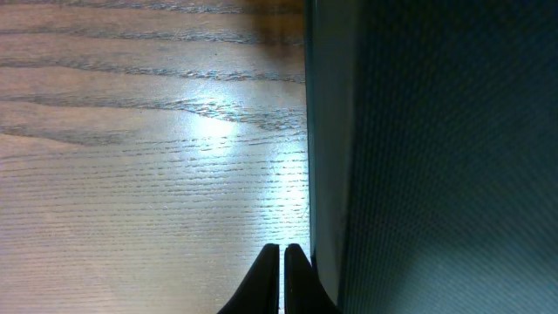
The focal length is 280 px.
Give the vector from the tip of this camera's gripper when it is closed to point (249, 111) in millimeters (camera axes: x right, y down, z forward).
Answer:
(-13, -54, 27)

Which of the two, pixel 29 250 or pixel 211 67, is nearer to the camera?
pixel 211 67

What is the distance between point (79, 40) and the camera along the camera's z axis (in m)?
0.10

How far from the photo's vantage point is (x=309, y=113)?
0.405 feet

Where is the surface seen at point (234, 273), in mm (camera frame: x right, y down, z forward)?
(-32, 78, 189)

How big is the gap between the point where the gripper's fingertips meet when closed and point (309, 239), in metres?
0.08

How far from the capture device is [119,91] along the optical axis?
11.7 centimetres

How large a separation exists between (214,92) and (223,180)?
4.7cm

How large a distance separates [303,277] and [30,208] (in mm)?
169

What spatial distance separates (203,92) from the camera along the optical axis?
0.385ft

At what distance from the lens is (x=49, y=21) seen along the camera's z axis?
4.00 inches

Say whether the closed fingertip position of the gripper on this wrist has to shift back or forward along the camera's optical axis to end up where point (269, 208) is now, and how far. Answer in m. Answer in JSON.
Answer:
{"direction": "forward", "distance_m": 0.060}

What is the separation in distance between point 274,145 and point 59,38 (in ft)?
0.30

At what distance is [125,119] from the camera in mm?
124

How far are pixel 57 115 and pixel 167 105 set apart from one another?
50 millimetres

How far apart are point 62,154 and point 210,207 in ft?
0.25

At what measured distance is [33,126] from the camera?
0.413 ft

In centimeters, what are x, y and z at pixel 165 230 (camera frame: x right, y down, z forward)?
(-6.8, 4.3, 16.5)

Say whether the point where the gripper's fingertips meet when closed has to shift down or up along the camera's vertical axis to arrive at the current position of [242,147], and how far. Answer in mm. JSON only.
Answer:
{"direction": "up", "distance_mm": 38}

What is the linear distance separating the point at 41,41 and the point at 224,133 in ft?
0.25

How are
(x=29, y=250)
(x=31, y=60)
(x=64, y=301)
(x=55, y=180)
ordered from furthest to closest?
(x=64, y=301), (x=29, y=250), (x=55, y=180), (x=31, y=60)

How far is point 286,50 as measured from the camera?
108mm

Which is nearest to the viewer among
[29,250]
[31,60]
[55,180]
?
[31,60]

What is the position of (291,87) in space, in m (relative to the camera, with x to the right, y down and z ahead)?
(0.004, -0.029, 0.117)

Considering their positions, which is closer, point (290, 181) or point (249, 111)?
point (249, 111)

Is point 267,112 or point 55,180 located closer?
point 267,112

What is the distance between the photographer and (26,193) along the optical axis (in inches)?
5.85
